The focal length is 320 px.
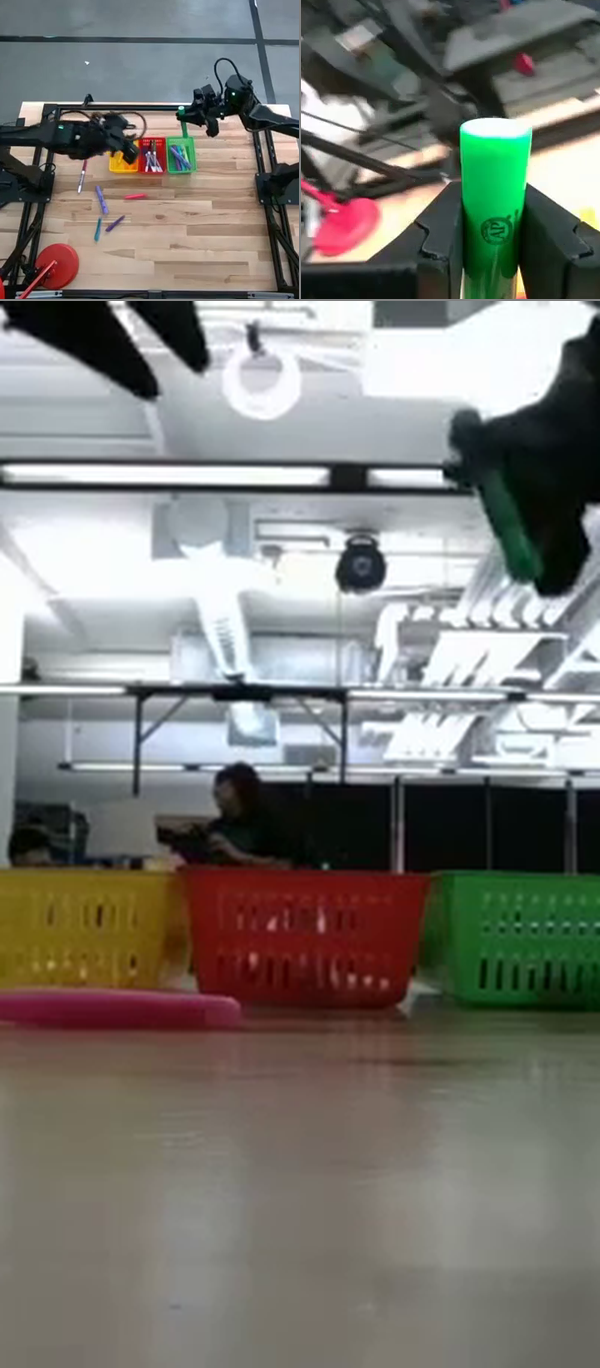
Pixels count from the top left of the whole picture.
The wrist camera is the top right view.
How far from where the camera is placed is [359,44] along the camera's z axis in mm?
260

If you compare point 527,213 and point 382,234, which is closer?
point 527,213

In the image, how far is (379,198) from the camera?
766mm

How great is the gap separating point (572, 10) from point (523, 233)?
1.079m

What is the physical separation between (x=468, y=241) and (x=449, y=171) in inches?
23.94

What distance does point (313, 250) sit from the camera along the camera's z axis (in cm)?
69.7

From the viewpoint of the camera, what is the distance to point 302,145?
72.0 centimetres

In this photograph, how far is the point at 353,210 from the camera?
0.715 metres

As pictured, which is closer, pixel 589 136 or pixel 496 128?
pixel 496 128

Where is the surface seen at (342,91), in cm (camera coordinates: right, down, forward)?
(-8.5, -4.5, 25.1)

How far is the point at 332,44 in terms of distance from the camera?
0.806 feet

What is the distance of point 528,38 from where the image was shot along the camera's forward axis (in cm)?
92.8

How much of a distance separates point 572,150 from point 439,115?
27.1cm

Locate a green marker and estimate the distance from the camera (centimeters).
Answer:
[494, 193], 7.8 centimeters

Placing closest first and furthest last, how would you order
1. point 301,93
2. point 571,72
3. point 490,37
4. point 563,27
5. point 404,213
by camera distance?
point 301,93 < point 404,213 < point 563,27 < point 490,37 < point 571,72

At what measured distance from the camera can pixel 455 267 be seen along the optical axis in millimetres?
74

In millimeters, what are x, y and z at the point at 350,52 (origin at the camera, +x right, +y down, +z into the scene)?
(-80, -78, 253)

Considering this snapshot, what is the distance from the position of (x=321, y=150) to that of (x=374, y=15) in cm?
52.4
